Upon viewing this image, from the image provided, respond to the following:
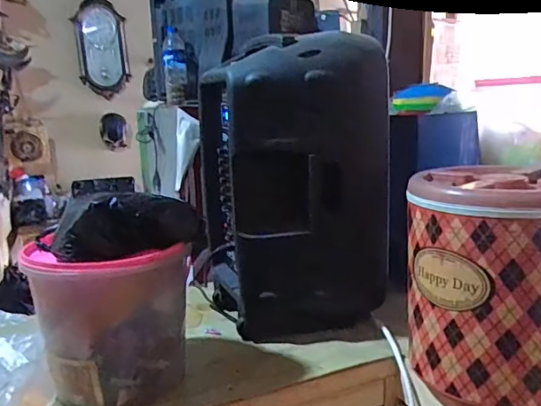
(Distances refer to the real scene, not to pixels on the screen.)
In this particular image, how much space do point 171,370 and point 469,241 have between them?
498 mm

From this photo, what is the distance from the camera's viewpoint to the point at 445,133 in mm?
1205

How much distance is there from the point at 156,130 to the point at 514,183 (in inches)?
47.90

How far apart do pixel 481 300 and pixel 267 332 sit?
408 mm

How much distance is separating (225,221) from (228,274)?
0.132m

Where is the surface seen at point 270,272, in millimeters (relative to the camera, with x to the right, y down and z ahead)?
(-1, 128, 921)

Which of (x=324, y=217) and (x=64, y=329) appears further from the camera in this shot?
(x=324, y=217)

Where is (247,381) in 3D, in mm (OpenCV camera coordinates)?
(-36, 282, 792)

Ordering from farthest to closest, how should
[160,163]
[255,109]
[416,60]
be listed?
[160,163], [416,60], [255,109]

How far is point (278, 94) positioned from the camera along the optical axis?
0.878m

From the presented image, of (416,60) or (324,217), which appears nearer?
(324,217)

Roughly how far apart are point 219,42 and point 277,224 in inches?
36.79

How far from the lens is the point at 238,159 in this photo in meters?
0.891

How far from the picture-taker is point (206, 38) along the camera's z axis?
5.466 ft

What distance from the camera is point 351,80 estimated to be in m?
0.892

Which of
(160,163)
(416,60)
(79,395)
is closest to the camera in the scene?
(79,395)

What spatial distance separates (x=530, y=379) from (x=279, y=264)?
0.432 m

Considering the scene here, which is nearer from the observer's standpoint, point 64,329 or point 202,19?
point 64,329

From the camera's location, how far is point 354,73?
891mm

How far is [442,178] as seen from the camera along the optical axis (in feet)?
2.719

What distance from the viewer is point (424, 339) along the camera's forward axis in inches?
30.19

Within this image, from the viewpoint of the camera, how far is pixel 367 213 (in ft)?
3.113

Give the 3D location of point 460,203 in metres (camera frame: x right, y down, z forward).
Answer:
(0.272, 0.001, 0.718)
